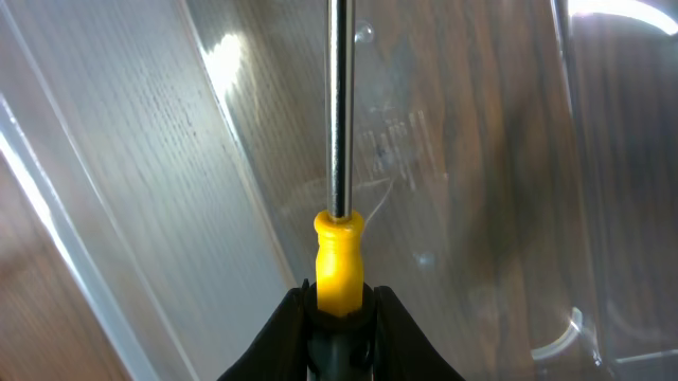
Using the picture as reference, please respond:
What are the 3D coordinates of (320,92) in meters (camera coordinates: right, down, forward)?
(-0.008, -0.048, 0.171)

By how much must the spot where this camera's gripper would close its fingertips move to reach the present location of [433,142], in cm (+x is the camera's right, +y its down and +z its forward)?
(4.9, -5.8, 7.5)

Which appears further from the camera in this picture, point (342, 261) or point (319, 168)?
point (319, 168)

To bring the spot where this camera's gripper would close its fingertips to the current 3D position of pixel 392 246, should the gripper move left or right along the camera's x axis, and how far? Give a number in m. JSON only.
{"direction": "right", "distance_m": 0.032}

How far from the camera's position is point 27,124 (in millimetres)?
205

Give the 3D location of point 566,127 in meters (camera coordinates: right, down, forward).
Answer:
(0.107, -0.029, 0.158)

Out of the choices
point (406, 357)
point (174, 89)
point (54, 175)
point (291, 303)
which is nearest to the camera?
point (406, 357)

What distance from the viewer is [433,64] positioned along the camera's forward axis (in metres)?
0.159

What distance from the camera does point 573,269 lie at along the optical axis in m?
0.179

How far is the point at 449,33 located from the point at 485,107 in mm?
38

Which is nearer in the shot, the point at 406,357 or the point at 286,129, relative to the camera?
the point at 406,357

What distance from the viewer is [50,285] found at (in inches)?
9.59

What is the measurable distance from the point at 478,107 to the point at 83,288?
0.915 feet

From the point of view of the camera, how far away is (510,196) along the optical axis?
17.2cm

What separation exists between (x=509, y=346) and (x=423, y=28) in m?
0.181

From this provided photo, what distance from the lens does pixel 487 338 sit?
0.654 ft

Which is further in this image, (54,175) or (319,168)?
(54,175)

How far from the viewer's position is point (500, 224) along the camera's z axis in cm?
17.7

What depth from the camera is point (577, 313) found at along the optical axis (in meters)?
0.186

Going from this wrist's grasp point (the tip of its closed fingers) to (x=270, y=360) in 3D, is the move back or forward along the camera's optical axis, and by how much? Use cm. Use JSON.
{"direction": "back", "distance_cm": 3.5}

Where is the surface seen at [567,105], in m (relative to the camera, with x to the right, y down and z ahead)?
(0.106, -0.038, 0.155)

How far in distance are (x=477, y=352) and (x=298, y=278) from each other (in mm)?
116

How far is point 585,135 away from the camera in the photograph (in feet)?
0.519

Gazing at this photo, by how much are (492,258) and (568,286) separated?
0.043m

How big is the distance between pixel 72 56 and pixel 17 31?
0.033 m

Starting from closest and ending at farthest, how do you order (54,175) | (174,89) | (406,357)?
(406,357) < (174,89) < (54,175)

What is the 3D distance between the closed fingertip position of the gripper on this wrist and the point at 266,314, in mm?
141
